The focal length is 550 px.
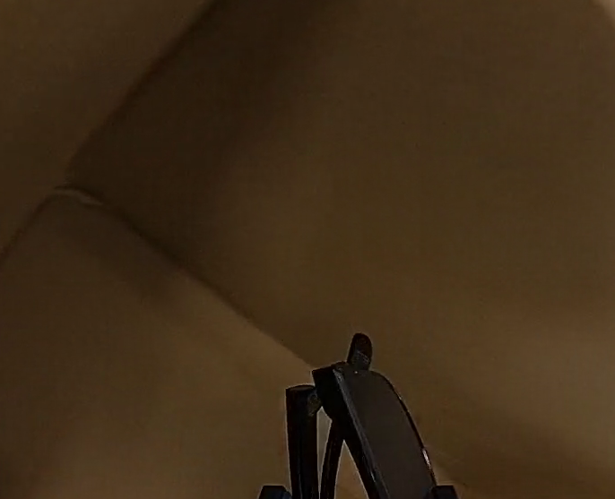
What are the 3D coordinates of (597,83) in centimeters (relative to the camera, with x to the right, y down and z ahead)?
(6.8, -4.3, 11.7)

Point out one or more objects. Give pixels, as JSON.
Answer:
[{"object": "open cardboard box", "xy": [23, 117]}]

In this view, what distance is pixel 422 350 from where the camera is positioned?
26.3 centimetres

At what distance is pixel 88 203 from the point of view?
12.55 inches

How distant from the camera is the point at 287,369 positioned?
0.379m

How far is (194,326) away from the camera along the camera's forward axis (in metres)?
0.348

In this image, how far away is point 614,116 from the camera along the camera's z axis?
0.397 feet

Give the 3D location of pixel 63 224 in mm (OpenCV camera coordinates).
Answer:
(-147, -20, 310)

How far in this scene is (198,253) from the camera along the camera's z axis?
308mm

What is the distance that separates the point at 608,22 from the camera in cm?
10.4

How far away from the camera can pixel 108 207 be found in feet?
1.047
